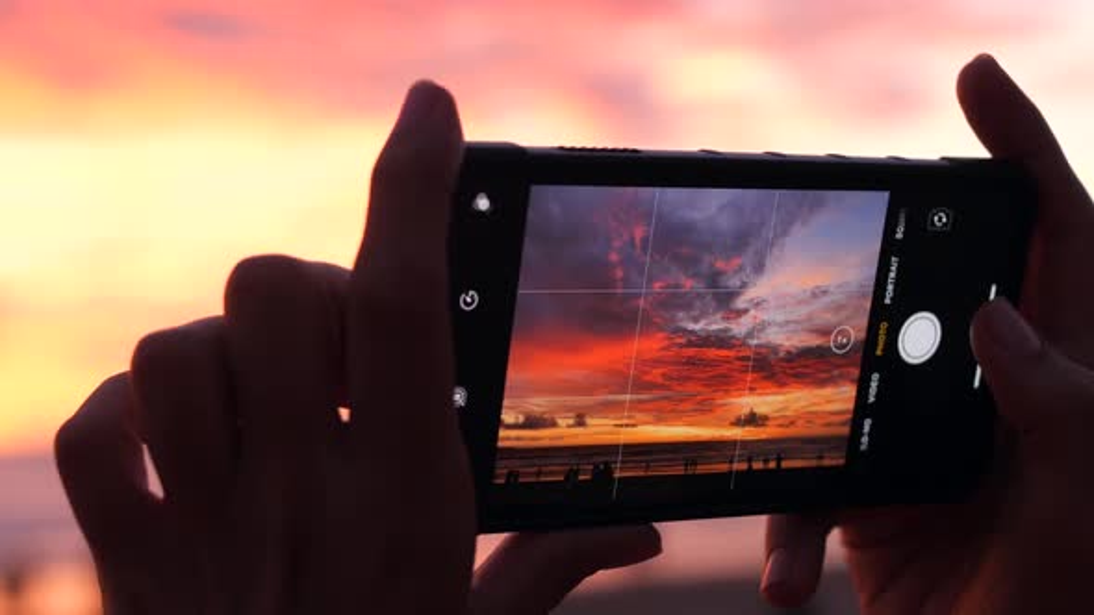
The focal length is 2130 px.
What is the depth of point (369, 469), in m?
0.47
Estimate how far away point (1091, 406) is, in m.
0.56
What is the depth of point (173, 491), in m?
0.48
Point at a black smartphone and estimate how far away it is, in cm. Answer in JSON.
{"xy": [722, 326], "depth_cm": 56.7}
